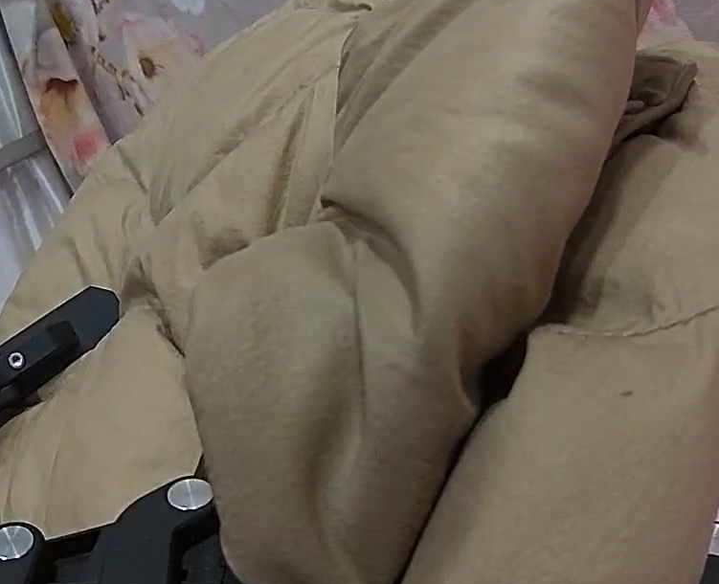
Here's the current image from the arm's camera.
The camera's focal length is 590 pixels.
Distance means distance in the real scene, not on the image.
Length of the straight line joining the spot at pixel (42, 9) and the spot at pixel (611, 237)? Round it. Answer in a sentence.
In the real scene, the spot at pixel (42, 9) and the spot at pixel (611, 237) are separated by 84 centimetres, point to point.
Relative to the camera, is the spot at pixel (33, 103) nearer than the spot at pixel (591, 14)?
No.
From the spot at pixel (591, 14), how far is the spot at pixel (73, 154)? Round it. Answer in a sentence.
The distance from the spot at pixel (591, 14) to the spot at pixel (73, 154) is 86 centimetres.
Estimate how far from the lens the spot at pixel (611, 237) is. Round it. Answer in a sentence.
Measured from the camera, the spot at pixel (611, 237) is 9 centimetres away.
How far is the spot at pixel (42, 9) from me, looking through this camera? Round it. Tell me briefly.
The spot at pixel (42, 9) sits 67 centimetres from the camera.
Work out how far the spot at pixel (73, 154) is from the camera's viewpoint. Round it. Answer in a sentence.
Relative to the camera, the spot at pixel (73, 154) sits at a depth of 79 centimetres.
What's the depth of the spot at pixel (473, 318) in this frame? Round it. Answer in a sentence.
The depth at the spot at pixel (473, 318) is 8 centimetres.
